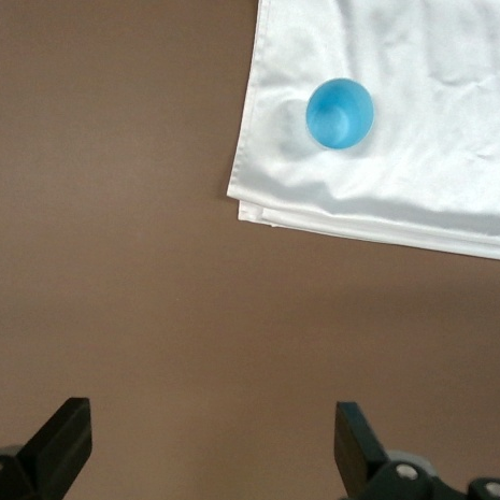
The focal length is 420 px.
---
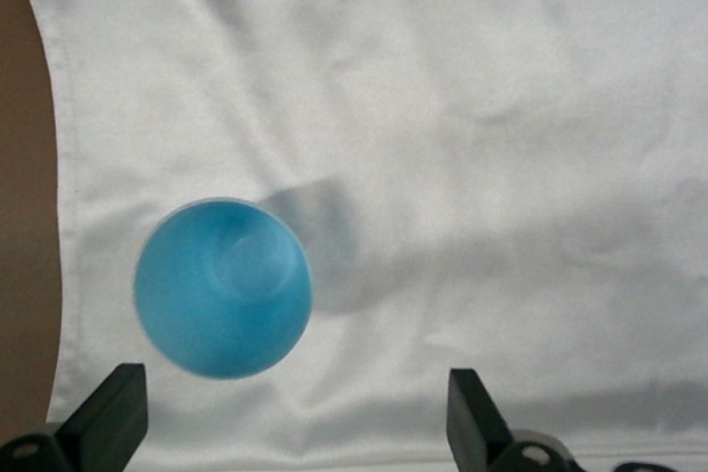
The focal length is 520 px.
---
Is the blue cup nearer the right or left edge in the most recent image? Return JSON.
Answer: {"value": "left"}
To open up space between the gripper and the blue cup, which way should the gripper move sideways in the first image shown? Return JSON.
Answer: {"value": "left"}
